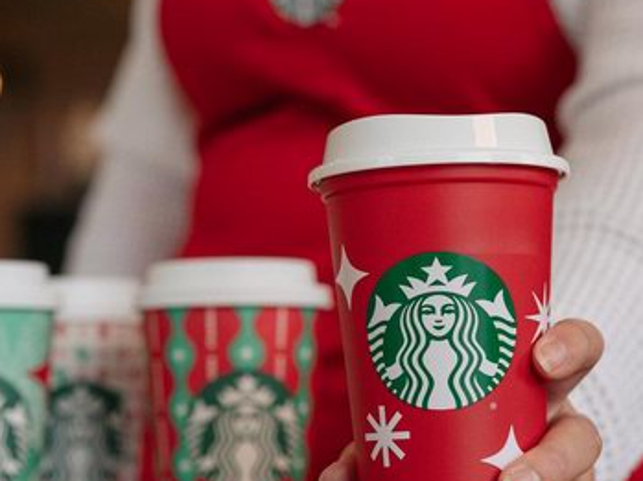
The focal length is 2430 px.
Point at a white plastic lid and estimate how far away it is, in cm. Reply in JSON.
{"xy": [437, 144], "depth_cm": 86.3}
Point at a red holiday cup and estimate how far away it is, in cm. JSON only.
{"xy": [443, 332], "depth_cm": 85.8}
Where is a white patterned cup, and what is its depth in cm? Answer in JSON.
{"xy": [93, 437], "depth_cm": 109.4}
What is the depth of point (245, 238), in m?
1.304
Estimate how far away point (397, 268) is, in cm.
86.4
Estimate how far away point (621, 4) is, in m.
1.160
